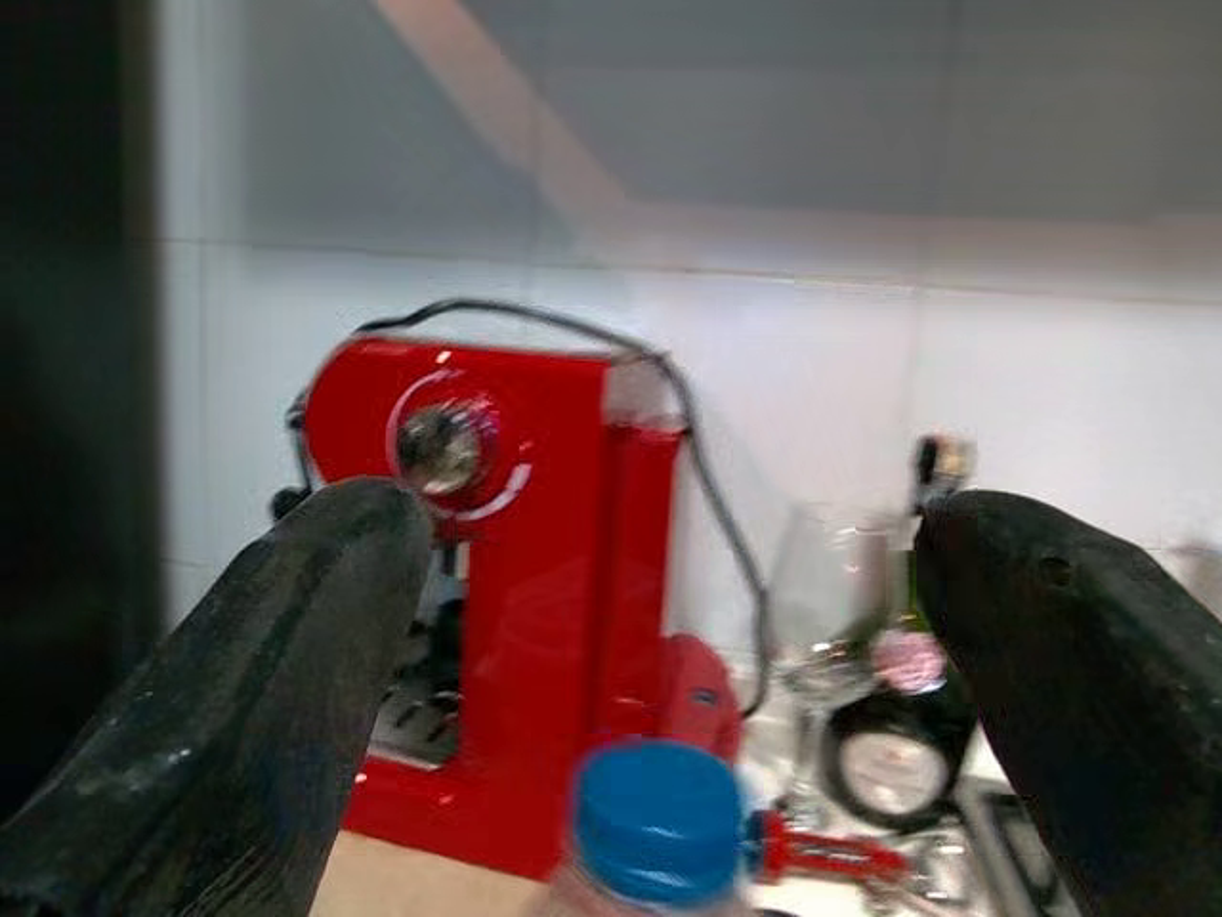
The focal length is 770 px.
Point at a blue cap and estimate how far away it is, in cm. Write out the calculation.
Pixel: (657, 816)
Endpoints: (569, 817), (745, 833)
Apparent size = √((745 − 569)² + (833 − 817)²) = 177 px
True size ≈ 3.1 cm
Distance = focal length × true size / apparent size = 770 × 3.1 / 177 = 13.5 cm
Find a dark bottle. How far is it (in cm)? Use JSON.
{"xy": [900, 736], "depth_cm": 44.2}
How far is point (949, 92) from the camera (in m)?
0.508
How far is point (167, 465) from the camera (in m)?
0.669
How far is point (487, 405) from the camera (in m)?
0.383
